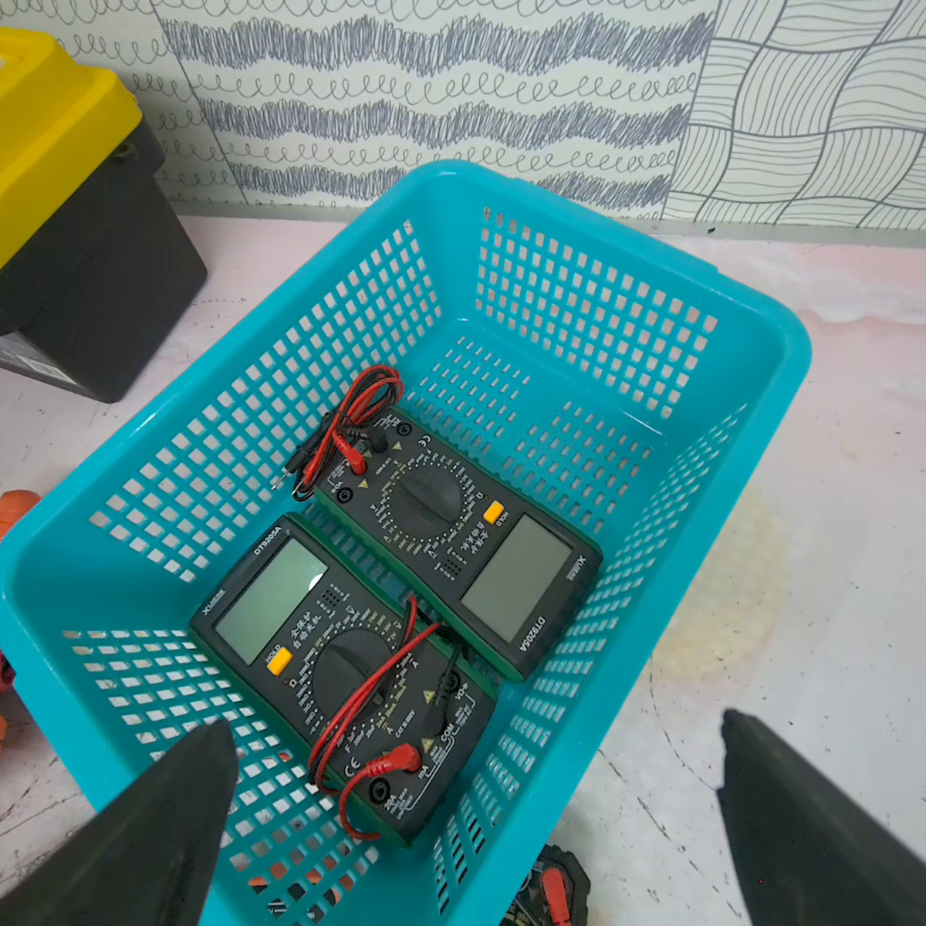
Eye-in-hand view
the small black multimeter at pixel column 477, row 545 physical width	78mm.
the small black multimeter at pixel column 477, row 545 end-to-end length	158mm.
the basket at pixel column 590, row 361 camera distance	365mm.
